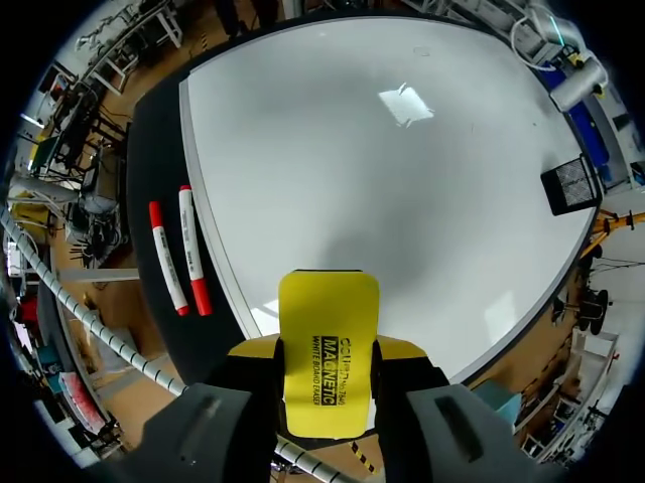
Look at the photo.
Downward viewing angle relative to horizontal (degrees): 84
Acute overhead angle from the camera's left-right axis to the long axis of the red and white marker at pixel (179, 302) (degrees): 65
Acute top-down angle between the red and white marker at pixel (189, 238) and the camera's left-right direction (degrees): 75
